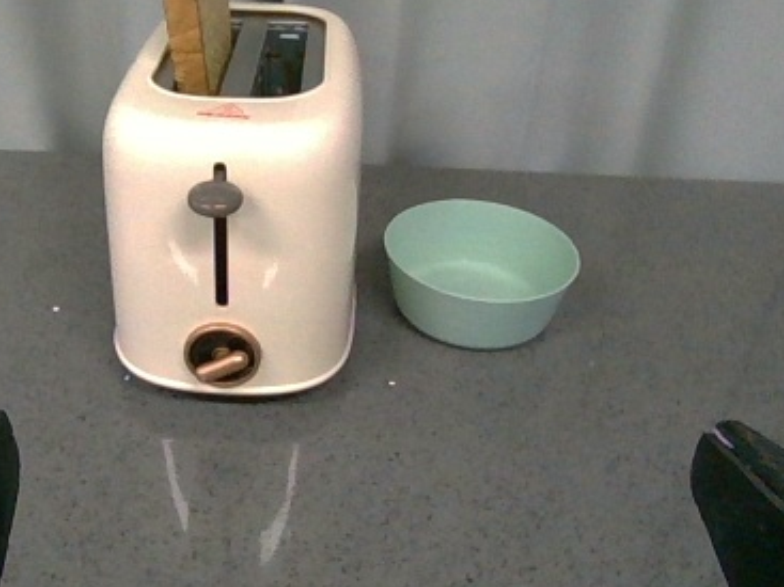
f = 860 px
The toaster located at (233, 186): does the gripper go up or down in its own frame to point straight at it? Go down.
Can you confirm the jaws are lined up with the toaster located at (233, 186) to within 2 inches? No
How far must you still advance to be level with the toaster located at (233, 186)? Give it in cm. I'd say 27.0 centimetres.
